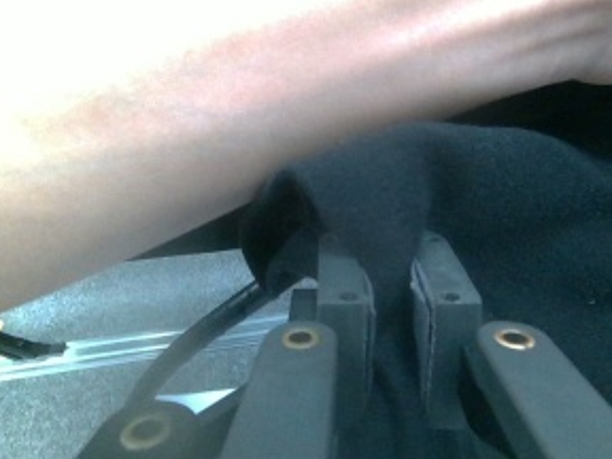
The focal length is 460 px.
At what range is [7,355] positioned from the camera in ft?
3.84

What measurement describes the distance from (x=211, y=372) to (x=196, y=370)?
0.04 m

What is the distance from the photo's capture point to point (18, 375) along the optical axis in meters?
1.16

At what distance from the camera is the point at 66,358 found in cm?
119.3

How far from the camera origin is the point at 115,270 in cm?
145.9

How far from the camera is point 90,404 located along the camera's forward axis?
1.08 m

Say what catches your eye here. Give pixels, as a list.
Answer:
- cloth (366, 207)

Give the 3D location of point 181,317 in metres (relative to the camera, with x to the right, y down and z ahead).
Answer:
(-0.334, 0.240, 1.274)

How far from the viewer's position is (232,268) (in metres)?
1.42

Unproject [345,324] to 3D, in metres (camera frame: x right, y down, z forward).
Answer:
(0.007, 0.016, 0.078)

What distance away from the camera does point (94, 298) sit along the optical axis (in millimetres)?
1369

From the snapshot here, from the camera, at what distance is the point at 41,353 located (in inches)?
47.29
